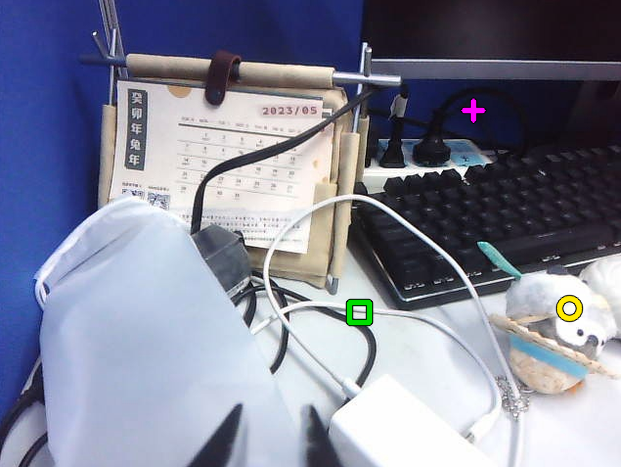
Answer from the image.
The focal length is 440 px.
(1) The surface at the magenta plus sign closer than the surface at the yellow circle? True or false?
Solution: false
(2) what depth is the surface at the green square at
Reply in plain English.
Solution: Maybe 32.1cm.
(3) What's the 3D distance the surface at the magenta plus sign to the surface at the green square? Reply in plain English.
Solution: My estimate is 35.2cm.
